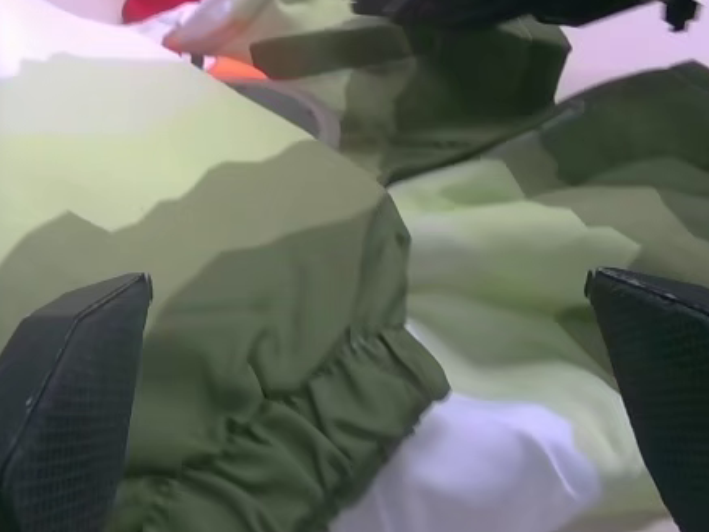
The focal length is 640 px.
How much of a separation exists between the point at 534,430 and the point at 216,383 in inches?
3.17

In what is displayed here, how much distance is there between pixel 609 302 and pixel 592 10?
0.598ft

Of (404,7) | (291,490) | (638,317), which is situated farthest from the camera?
(404,7)

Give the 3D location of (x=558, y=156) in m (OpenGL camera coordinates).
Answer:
(0.066, 0.036, -0.213)

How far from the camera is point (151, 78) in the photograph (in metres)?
0.21

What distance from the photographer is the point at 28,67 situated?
0.19 m

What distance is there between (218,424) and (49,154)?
9.1 cm

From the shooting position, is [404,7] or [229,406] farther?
[404,7]

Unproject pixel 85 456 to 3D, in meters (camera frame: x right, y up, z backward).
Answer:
(-0.030, -0.021, -0.069)

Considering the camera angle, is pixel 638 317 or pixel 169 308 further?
pixel 169 308

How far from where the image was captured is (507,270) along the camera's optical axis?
18.7 cm

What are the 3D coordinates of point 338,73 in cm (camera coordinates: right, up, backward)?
(-0.7, 8.0, -26.4)

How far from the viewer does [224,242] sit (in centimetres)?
15.8

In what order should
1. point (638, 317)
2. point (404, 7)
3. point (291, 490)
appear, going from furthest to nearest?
point (404, 7), point (291, 490), point (638, 317)

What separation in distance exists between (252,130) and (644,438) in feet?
0.48

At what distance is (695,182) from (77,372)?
0.650 ft

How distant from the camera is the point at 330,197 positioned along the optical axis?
17.6 centimetres

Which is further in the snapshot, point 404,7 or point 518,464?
point 404,7

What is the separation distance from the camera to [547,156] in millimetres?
213

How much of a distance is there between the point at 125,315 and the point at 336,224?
8.6cm

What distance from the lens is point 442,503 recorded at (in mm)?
160

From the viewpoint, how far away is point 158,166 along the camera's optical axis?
6.95 inches

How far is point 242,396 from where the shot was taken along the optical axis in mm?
132
